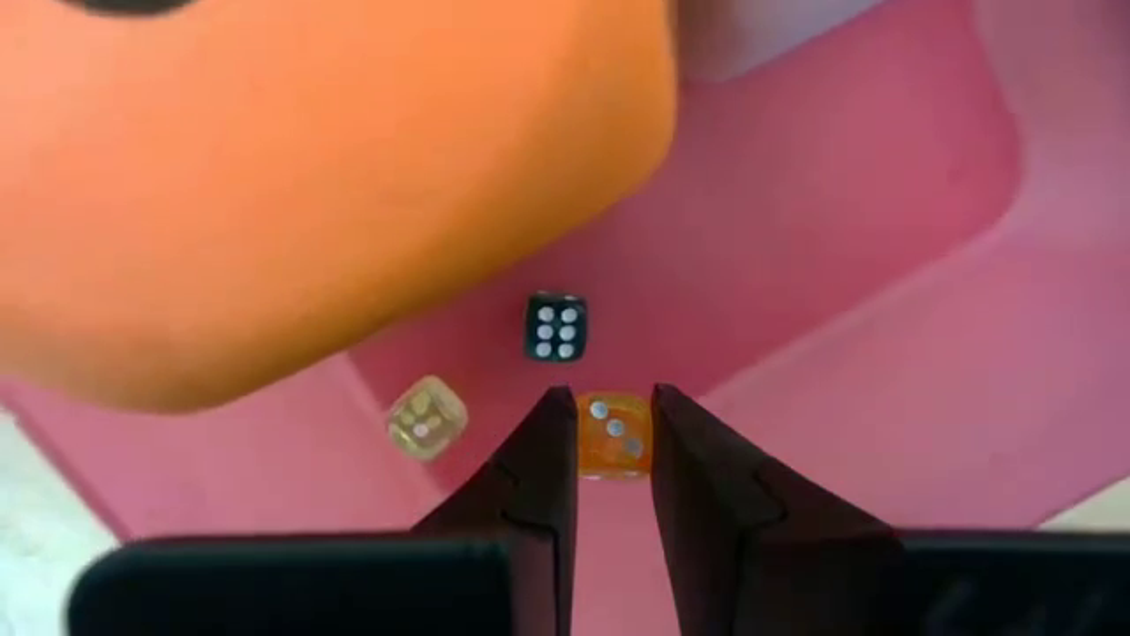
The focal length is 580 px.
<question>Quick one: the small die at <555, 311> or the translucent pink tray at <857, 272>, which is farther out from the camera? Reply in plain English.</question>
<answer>Out of the translucent pink tray at <857, 272> and the small die at <555, 311>, the one further from the camera is the translucent pink tray.</answer>
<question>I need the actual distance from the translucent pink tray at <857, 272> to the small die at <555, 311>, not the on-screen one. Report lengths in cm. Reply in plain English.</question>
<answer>The segment joining the translucent pink tray at <857, 272> and the small die at <555, 311> has a length of 7.8 cm.</answer>
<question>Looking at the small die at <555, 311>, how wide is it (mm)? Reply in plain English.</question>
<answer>From the image, the width of the small die at <555, 311> is estimated at 12 mm.</answer>
